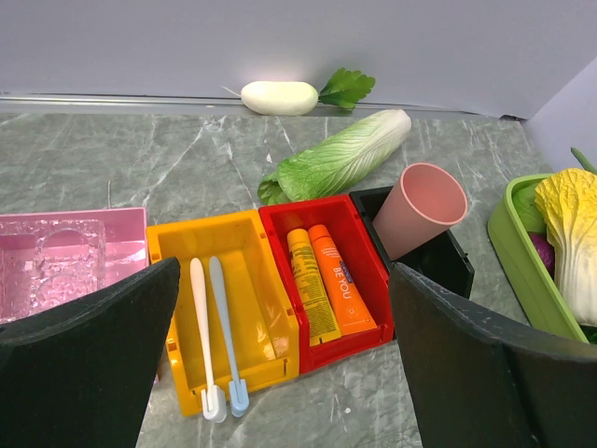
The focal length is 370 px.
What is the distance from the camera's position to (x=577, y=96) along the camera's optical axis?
73.1cm

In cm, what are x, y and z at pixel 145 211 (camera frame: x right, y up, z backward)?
(-15.8, 1.6, -37.8)

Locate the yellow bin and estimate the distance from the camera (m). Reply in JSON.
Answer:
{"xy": [252, 308], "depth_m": 0.430}

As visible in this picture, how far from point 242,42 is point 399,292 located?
506 mm

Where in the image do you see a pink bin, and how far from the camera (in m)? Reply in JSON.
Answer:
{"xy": [56, 261], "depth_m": 0.395}

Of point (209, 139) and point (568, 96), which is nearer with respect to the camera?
point (209, 139)

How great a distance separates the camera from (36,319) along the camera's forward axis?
0.09m

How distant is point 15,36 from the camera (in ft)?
1.46

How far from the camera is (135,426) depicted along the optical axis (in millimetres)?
112

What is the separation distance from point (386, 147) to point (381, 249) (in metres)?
0.20

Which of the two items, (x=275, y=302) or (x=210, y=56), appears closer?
(x=275, y=302)

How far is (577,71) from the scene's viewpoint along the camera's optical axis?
2.377 ft

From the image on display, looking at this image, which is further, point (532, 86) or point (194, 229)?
point (532, 86)

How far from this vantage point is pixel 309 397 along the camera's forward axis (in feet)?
1.31

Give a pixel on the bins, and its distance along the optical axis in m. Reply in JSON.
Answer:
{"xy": [284, 271], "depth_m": 0.381}

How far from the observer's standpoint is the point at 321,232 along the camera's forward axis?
1.559 feet

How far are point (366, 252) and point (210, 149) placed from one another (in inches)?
10.79

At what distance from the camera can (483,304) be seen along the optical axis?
0.53m

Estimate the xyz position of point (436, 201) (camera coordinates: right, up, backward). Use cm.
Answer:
(17.9, 3.3, -47.0)

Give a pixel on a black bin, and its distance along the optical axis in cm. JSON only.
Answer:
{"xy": [448, 266], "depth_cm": 47.9}

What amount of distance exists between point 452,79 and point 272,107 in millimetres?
361
